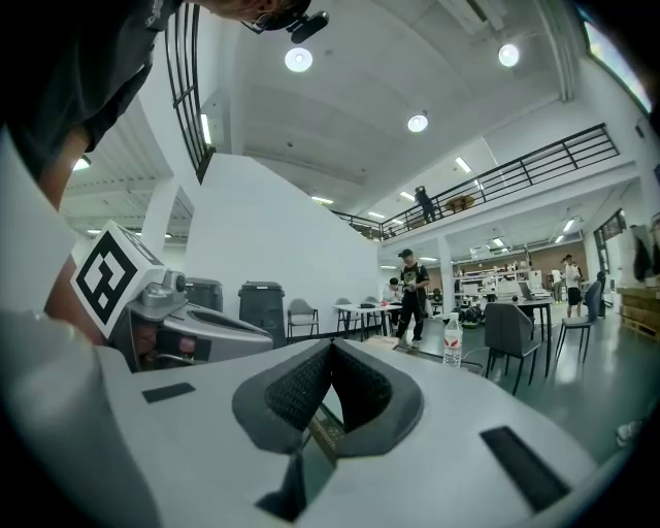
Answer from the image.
### Less than 0.29 m between the lens and the spot at (456,351)? (Y/N)
N

### Determine whether the spot at (323,386) is located at a distance greater than 0.059 m from the camera. (Y/N)
Y

### Distance from camera to the spot at (458,286) minus distance to the spot at (195,199): what is it?
approximately 1.25 m

### If I drew a straight line from the spot at (304,253) to the spot at (323,386), how long would it be?
approximately 2.85 m

### Check whether the distance from the camera to the spot at (304,253) exceeds 6.2 m. (Y/N)
N

